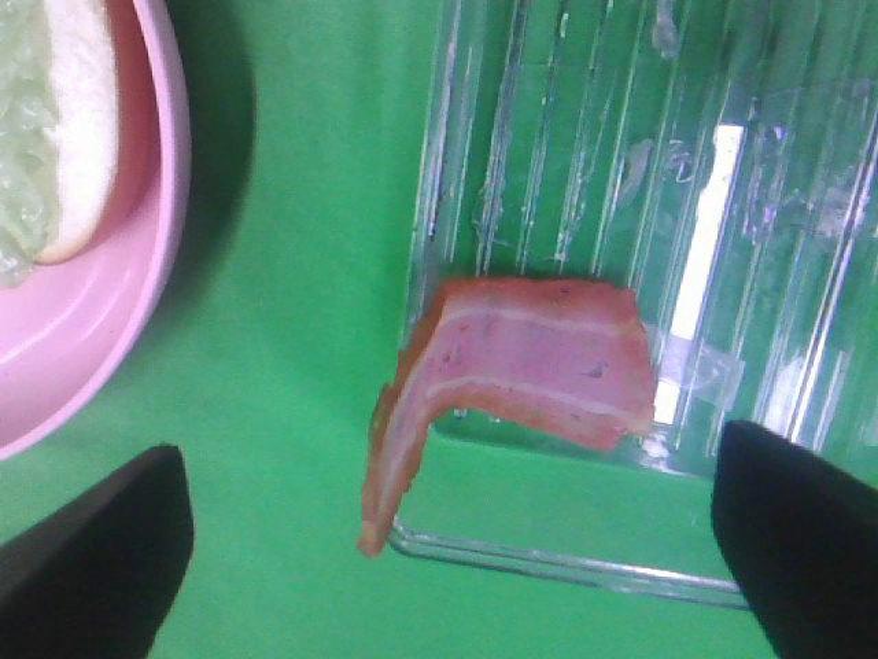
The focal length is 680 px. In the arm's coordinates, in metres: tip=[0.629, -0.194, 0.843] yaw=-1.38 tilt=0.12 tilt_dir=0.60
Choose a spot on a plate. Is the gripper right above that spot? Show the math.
Plate: at (74, 319)
Going straight down, the gripper lands at: (446, 351)
Error right in the image ≈ -0.110 m
Error up in the image ≈ 0.004 m
Image right, in the arm's axes = (cos(yaw), sin(yaw)) = (cos(-1.38), sin(-1.38)) = (0.190, -0.982)
Image up, in the arm's axes = (-sin(yaw), cos(yaw)) = (0.982, 0.190)
Move = error right × image right + error up × image up = -0.110 × (0.190, -0.982) + 0.004 × (0.982, 0.190) = (-0.017, 0.109) m
New position = tip + move = (0.629, -0.194) + (-0.017, 0.109) = (0.612, -0.085) m
Length of the move = √((-0.017)² + 0.109²) = 0.110 m
Lined up (within 0.02 m)? 0.110 ≥ 0.02, so no
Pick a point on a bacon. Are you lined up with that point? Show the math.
Bacon: at (546, 356)
Going straight down, the gripper lands at: (446, 351)
Error right in the image ≈ 0.029 m
Error up in the image ≈ -0.004 m
Image right, in the arm's axes = (cos(yaw), sin(yaw)) = (cos(-1.38), sin(-1.38)) = (0.190, -0.982)
Image up, in the arm's axes = (-sin(yaw), cos(yaw)) = (0.982, 0.190)
Move = error right × image right + error up × image up = 0.029 × (0.190, -0.982) + (-0.004) × (0.982, 0.190) = (0.002, -0.029) m
New position = tip + move = (0.629, -0.194) + (0.002, -0.029) = (0.631, -0.223) m
Length of the move = √(0.002² + (-0.029)²) = 0.029 m
Lined up (within 0.02 m)? 0.029 ≥ 0.02, so no
